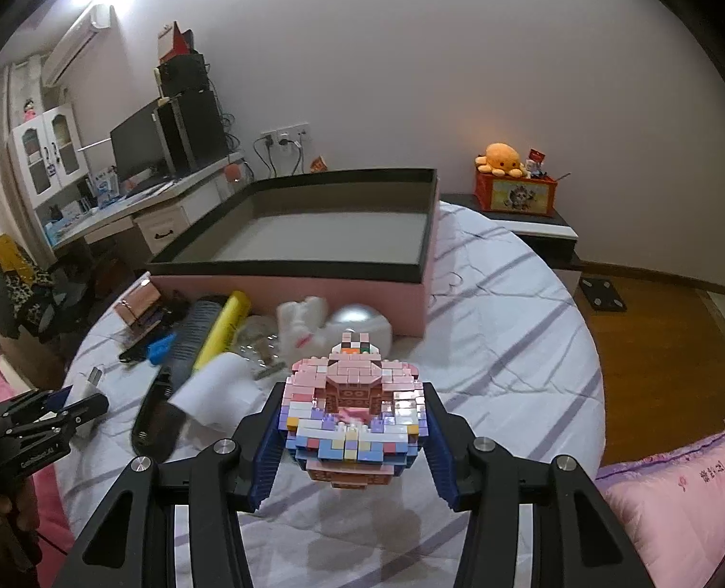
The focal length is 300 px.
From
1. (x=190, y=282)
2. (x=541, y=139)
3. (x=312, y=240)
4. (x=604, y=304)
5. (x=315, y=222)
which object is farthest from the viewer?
(x=604, y=304)

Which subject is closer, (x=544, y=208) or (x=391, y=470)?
(x=391, y=470)

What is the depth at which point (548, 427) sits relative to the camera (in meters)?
0.13

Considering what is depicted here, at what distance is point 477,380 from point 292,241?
0.26 meters

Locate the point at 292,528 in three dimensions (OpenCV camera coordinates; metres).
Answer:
(-0.033, 0.113, 0.107)

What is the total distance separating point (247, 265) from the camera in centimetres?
20.8

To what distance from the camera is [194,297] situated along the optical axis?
0.25 m

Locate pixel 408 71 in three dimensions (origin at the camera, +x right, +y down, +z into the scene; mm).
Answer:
(195, -920, 950)

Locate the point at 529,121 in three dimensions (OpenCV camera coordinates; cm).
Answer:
(72.7, -76.6, 96.9)

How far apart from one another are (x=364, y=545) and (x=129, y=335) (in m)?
0.30

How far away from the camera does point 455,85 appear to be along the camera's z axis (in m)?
0.95

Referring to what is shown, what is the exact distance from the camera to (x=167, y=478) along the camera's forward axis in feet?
0.18

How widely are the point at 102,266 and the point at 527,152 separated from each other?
2.80 metres

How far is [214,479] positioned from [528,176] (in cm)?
128.5

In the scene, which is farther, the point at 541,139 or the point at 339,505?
the point at 541,139

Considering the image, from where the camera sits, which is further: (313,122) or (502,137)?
(313,122)

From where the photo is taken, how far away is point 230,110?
1.13 metres

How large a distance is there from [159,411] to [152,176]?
1734mm

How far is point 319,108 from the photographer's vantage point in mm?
1107

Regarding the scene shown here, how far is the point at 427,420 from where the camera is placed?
9.3 cm

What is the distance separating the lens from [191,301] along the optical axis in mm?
254

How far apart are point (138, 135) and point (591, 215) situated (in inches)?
94.14

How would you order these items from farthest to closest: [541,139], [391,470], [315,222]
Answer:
[541,139] > [315,222] > [391,470]
